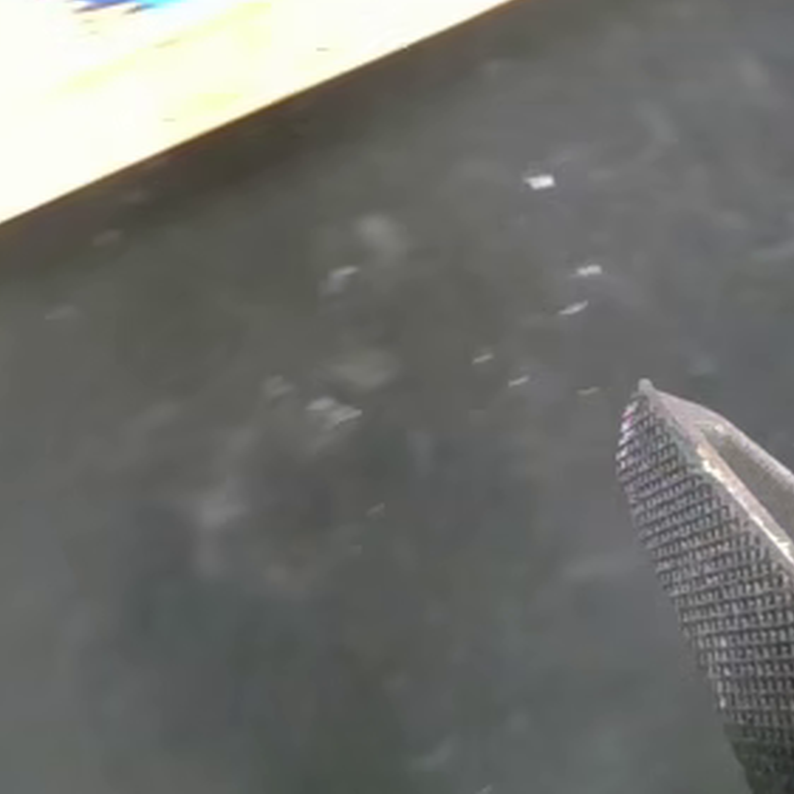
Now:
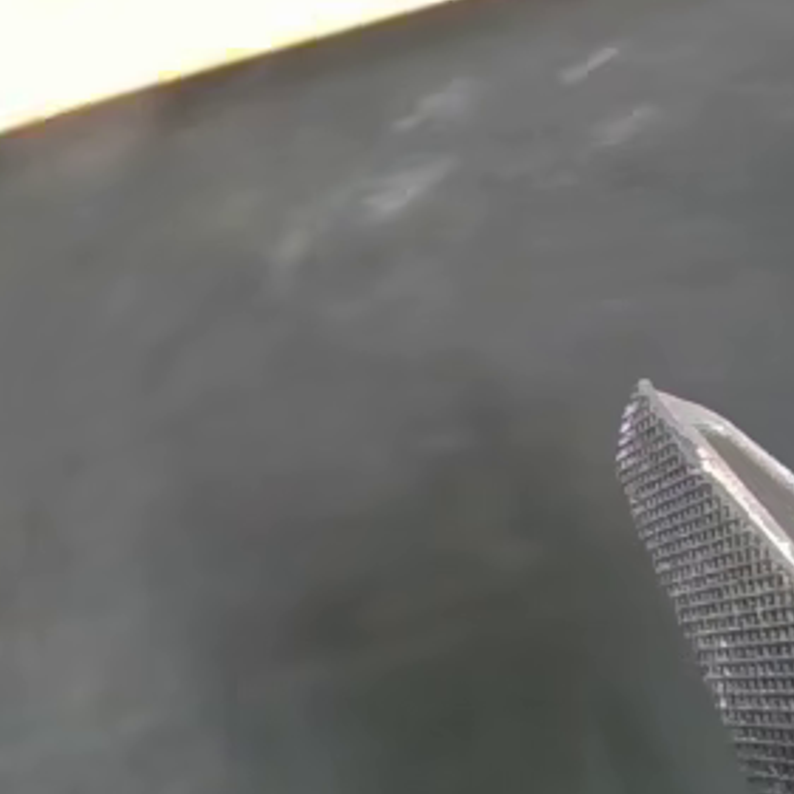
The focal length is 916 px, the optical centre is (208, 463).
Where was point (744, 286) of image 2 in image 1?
hidden
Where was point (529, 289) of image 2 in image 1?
[489, 537]
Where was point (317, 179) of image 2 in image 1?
[228, 383]
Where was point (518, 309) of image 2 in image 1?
[479, 566]
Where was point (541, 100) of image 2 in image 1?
[479, 247]
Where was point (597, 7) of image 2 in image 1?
[532, 91]
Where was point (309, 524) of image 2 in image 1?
out of view
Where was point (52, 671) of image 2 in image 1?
out of view
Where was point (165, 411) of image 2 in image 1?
[98, 745]
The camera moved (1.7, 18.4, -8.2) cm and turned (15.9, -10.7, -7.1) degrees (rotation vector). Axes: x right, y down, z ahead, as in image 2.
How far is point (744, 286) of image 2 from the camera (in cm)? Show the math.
In image 1: hidden, so can't triangulate
Depth ≈ 33.2 cm
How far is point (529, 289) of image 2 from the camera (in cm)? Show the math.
In image 1: (489, 537)
Lens distortion: small
Corrected for the turn = (489, 537) rotated by (-15.9, 10.7, 7.1) degrees = (689, 877)
Shift in y = 877 - 289 = 588 px
Pixels from centre = 877 - 463 = 414 px
Depth = (focal length × move down - pixels from centre × move ahead) / shift = (916 × 18.4 - 414 × (-8.2)) / 588 = (16854.4 - (-3394.8)) / 588 = 20249.2 / 588 = 34.4 cm
